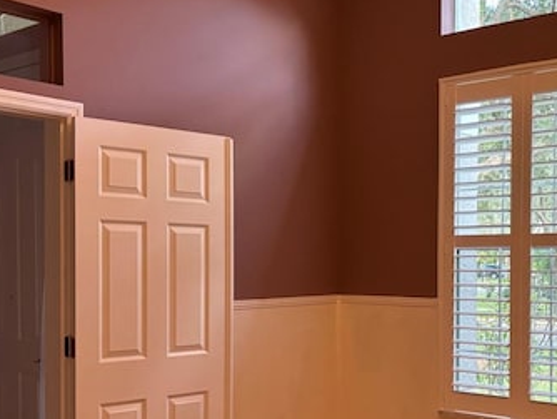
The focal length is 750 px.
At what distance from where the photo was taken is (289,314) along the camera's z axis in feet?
13.8

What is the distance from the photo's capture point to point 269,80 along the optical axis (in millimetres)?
4235

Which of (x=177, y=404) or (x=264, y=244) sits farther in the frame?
(x=264, y=244)

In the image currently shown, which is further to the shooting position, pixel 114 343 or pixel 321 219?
pixel 321 219

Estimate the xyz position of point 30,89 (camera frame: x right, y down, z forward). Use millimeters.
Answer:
(-993, -477, 3205)

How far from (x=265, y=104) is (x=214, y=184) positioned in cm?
76

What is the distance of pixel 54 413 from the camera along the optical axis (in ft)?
10.7

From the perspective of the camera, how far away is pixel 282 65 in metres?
4.32

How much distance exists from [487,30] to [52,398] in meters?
2.79

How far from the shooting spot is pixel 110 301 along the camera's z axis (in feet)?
10.8

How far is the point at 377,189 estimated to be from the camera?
4.40m

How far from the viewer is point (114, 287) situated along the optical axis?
3.30 meters

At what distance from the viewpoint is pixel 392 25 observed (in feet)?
14.4

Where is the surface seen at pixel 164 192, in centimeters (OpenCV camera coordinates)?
(-51, -7, 347)

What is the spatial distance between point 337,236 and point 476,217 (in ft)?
3.16

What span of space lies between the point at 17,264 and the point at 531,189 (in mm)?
2827

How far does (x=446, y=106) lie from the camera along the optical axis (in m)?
4.07

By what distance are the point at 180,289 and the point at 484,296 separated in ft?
5.09

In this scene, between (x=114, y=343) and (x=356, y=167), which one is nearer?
(x=114, y=343)

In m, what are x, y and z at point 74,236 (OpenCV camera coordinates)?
(-0.84, 0.12, 3.22)

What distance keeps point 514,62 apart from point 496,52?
13cm
